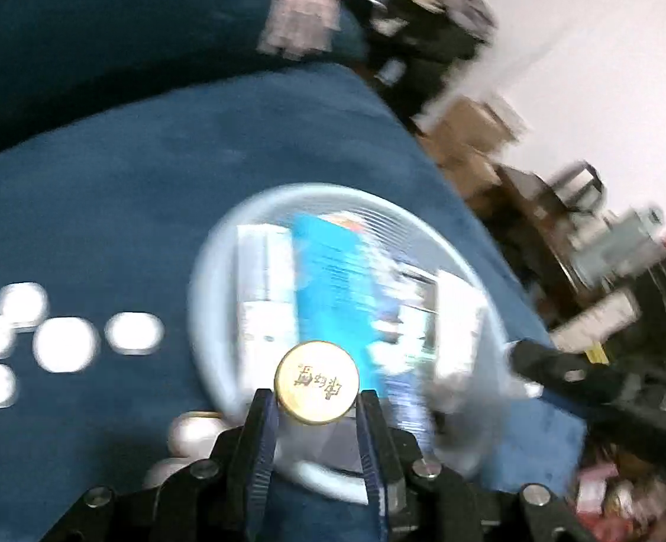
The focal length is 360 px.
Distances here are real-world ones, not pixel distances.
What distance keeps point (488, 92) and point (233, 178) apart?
5.244 ft

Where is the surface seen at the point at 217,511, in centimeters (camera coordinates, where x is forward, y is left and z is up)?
(6.5, 2.6, -5.3)

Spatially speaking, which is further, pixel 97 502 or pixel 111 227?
pixel 111 227

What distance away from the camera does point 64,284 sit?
23.2 cm

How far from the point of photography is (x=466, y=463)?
0.224 meters

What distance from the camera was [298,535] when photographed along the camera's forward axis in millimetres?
202

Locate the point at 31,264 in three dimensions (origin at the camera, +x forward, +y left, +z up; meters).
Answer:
(0.224, 0.248, 0.013)

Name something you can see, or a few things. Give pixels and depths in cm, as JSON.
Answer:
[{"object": "gold cap", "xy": [316, 381], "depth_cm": 12.0}, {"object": "round pale-blue basket", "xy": [216, 270], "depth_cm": 22.1}, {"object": "dark blue blanket", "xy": [97, 199], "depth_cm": 28.8}]

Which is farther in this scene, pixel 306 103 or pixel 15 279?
pixel 306 103

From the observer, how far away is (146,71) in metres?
0.349

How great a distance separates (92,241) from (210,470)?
0.890ft

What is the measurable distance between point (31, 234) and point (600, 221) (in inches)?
59.67

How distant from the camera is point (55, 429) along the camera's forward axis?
0.172 metres

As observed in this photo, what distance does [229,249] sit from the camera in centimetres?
23.5

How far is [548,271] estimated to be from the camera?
1.171m

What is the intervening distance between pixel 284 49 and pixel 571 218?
4.137 feet

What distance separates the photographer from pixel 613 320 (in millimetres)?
826

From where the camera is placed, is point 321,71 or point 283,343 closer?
point 283,343
